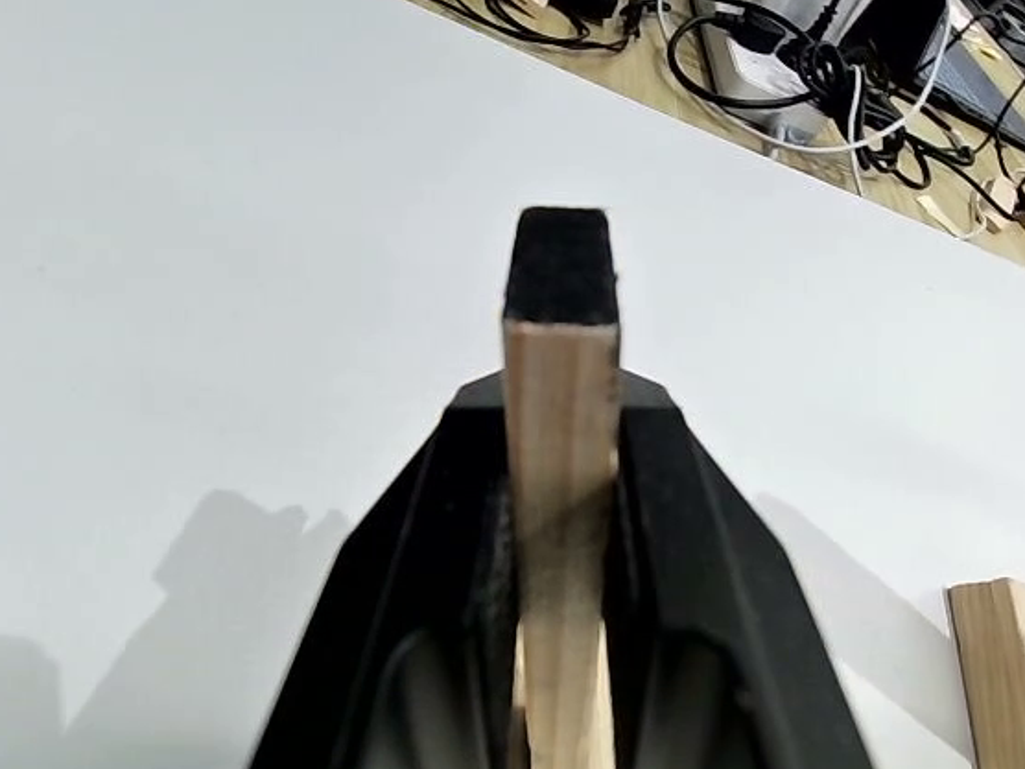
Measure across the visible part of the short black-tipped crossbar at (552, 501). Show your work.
True size ≈ 1.1 cm
Opposite edges: (513, 501), (611, 501)
Size in pixels = 611 - 513 = 98 px
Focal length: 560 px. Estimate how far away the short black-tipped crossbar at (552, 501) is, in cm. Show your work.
Depth = focal length × true size / size in pixels = 560 × 1.1 / 98 = 6.3 cm
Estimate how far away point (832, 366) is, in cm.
29.4
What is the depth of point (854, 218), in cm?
39.9
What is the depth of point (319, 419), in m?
0.184
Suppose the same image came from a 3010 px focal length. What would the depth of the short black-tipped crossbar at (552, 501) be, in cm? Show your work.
Depth = focal length × true size / size in pixels = 3010 × 1.1 / 98 = 33.8 cm
